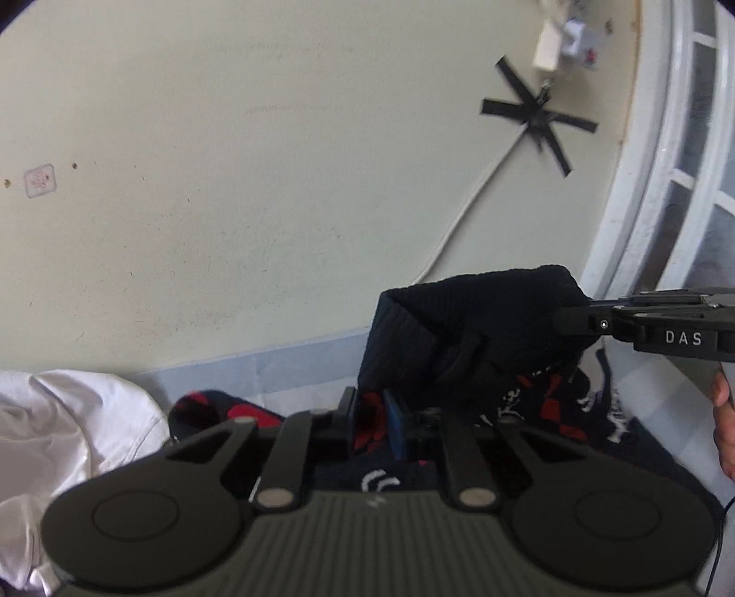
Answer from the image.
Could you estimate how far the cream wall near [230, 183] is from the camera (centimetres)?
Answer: 25.4 centimetres.
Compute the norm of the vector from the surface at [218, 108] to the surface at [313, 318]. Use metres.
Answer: 0.235 metres.
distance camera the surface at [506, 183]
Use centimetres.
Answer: 36.4 centimetres.
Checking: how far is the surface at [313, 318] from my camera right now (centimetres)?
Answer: 37.0 centimetres.
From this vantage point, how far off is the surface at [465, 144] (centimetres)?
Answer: 31.4 centimetres.
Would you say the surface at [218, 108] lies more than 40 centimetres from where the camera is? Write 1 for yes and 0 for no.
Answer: 0
